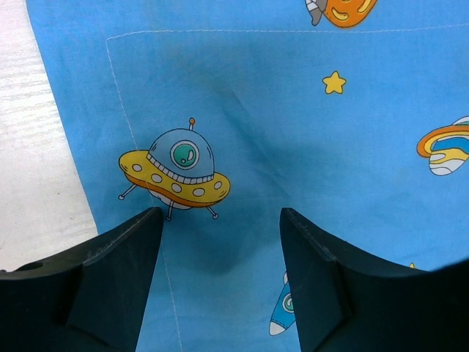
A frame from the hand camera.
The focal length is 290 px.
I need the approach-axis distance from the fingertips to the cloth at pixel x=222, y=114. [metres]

The forward distance from the fingertips along the approach axis to the cloth is 0.033 meters.

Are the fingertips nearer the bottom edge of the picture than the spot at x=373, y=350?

No.

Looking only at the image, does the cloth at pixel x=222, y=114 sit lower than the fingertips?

No.

